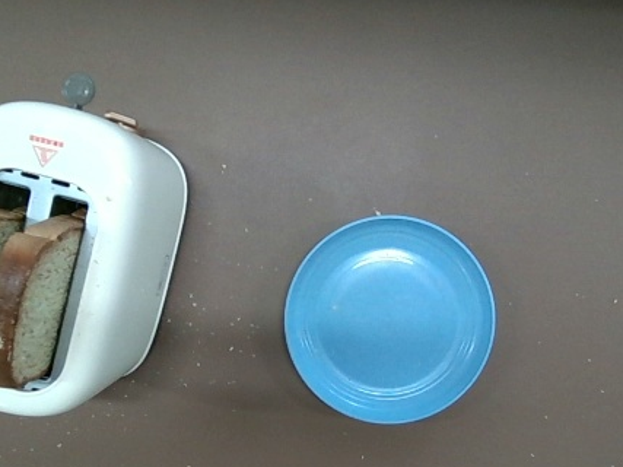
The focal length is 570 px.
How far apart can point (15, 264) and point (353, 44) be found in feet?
1.209

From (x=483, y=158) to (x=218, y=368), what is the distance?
329 millimetres

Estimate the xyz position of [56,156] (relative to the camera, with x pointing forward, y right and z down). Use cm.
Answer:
(38.7, -17.4, -5.2)

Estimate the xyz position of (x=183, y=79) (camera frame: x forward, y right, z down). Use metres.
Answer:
(0.548, -0.123, -0.146)

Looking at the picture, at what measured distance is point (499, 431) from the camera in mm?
550

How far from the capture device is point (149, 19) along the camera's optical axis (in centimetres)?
54.8

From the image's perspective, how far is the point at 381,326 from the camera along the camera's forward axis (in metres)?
0.541

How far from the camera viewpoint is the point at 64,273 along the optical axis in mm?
377

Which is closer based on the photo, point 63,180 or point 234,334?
point 63,180

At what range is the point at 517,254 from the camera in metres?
0.552

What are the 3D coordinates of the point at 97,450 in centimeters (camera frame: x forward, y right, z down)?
(54.5, -21.4, 21.6)

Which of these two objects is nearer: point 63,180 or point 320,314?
point 63,180

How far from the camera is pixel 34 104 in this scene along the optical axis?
392 mm

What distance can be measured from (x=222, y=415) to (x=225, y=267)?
0.479 ft

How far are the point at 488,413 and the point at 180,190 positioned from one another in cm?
36.7

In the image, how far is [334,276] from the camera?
539 mm

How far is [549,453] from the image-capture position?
551 mm

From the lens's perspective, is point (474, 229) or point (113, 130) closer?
point (113, 130)

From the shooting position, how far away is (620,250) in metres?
0.553

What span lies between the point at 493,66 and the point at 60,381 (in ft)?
1.536

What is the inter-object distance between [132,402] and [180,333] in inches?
3.31
